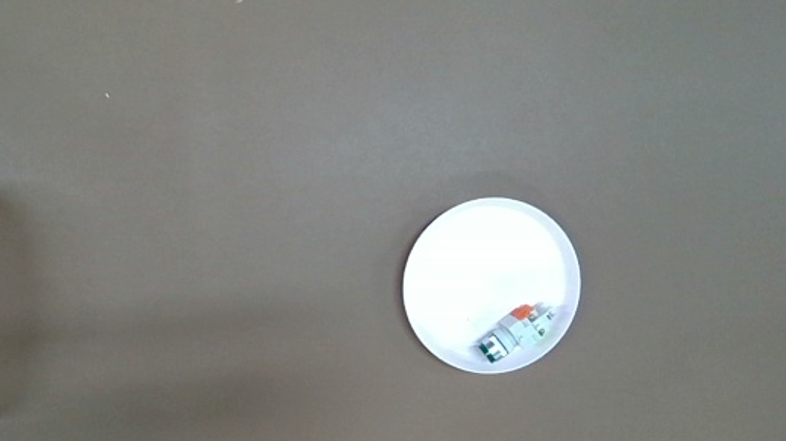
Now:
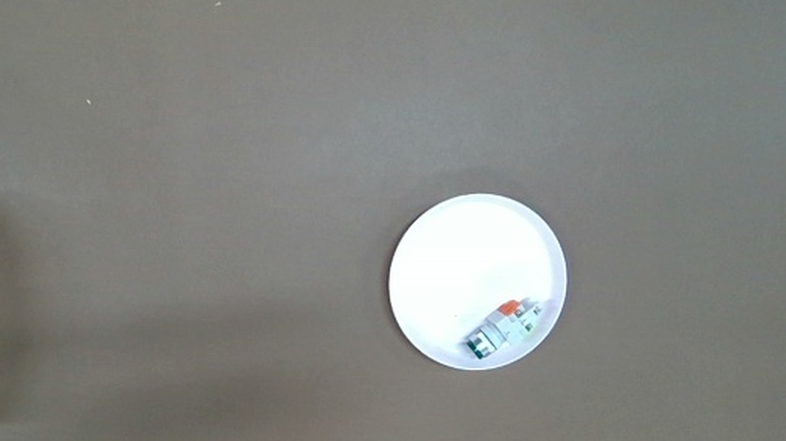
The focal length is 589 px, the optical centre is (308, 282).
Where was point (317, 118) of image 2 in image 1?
[336, 118]
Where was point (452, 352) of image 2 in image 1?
[464, 355]
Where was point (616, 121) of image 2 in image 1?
[634, 129]
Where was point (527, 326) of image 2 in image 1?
[540, 331]
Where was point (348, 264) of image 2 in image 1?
[362, 264]
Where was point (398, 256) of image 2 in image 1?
[413, 258]
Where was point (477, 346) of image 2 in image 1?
[489, 349]
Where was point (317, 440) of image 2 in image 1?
[327, 439]
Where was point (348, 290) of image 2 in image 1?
[361, 290]
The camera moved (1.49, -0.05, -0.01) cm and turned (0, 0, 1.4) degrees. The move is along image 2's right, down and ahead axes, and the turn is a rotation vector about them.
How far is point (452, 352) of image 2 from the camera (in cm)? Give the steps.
Match in image 1: (464, 355)
Lens distortion: small
Corrected for the turn = (464, 355) rotated by (0, 0, -1.4) degrees = (466, 351)
Parallax in x = 466 - 452 = 14 px
Pixels from centre = 466 - 308 = 158 px
Depth = (focal length * move right - pixels from centre * move ahead) / parallax = (589 * 1.49 - 158 * (-0.01)) / 14 = (877.61 - (-1.58)) / 14 = 879.19 / 14 = 62.8 cm
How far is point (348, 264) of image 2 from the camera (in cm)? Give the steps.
Match in image 1: (362, 264)
Lens distortion: small
Corrected for the turn = (362, 264) rotated by (0, 0, -1.4) degrees = (362, 263)
Parallax in x = 362 - 348 = 14 px
Pixels from centre = 362 - 308 = 54 px
Depth = (focal length * move right - pixels from centre * move ahead) / parallax = (589 * 1.49 - 54 * (-0.01)) / 14 = (877.61 - (-0.54)) / 14 = 878.15 / 14 = 62.7 cm
